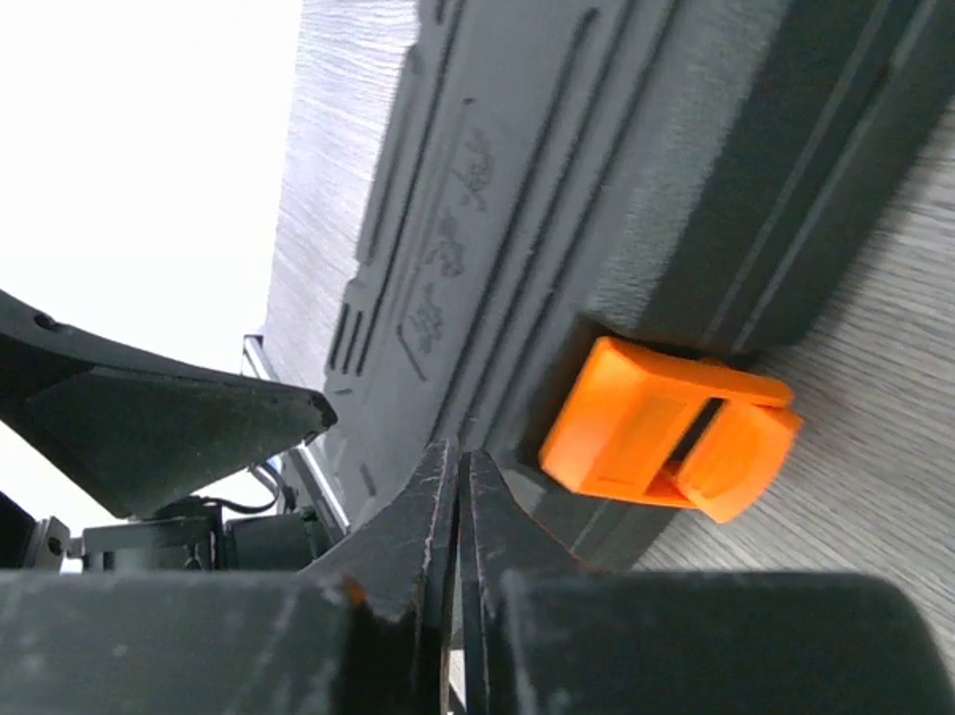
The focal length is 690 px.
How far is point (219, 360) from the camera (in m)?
0.718
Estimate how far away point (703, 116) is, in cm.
11.7
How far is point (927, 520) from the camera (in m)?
0.145
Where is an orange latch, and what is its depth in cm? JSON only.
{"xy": [641, 395], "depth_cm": 14.3}
